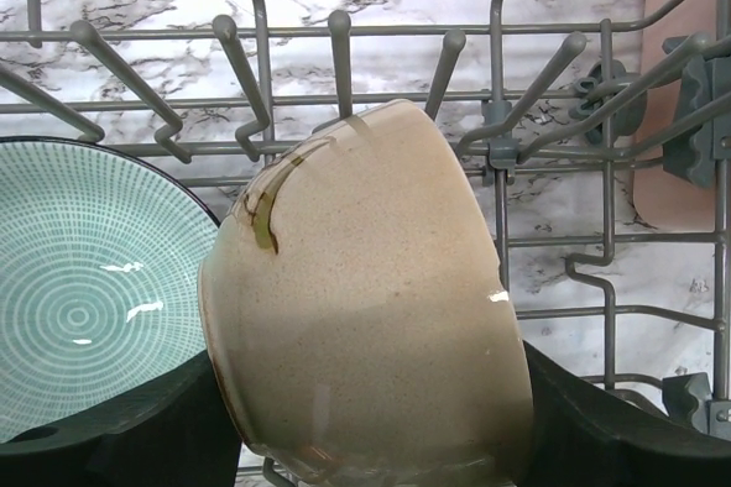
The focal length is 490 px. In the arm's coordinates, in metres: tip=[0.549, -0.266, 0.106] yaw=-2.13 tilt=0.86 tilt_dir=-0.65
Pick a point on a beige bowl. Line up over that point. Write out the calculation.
Beige bowl: pixel (361, 329)
Spot straight below the gripper: (377, 344)
Gap right in the image ≈ -0.006 m
Gap up in the image ≈ 0.010 m
Image right, in the arm's axes = (cos(yaw), sin(yaw)) = (cos(-2.13), sin(-2.13)) = (-0.531, -0.848)
Image up, in the arm's axes = (-sin(yaw), cos(yaw)) = (0.848, -0.531)
Move = gap right × image right + gap up × image up = -0.006 × (-0.531, -0.848) + 0.010 × (0.848, -0.531) = (0.012, 0.000) m
New position = tip + move = (0.549, -0.266) + (0.012, 0.000) = (0.561, -0.266) m
Length of the move = √(0.012² + 0.000²) = 0.012 m
Lined up before moving (within 0.02 m)? 0.012 < 0.02, so yes
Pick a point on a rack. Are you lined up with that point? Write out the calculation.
Rack: pixel (611, 90)
Spot straight below the gripper: (377, 344)
Gap right in the image ≈ 0.094 m
Gap up in the image ≈ 0.093 m
Image right, in the arm's axes = (cos(yaw), sin(yaw)) = (cos(-2.13), sin(-2.13)) = (-0.531, -0.848)
Image up, in the arm's axes = (-sin(yaw), cos(yaw)) = (0.848, -0.531)
Move = gap right × image right + gap up × image up = 0.094 × (-0.531, -0.848) + 0.093 × (0.848, -0.531) = (0.029, -0.129) m
New position = tip + move = (0.549, -0.266) + (0.029, -0.129) = (0.578, -0.395) m
Length of the move = √(0.029² + (-0.129)²) = 0.132 m
Lined up (within 0.02 m)? 0.132 ≥ 0.02, so no
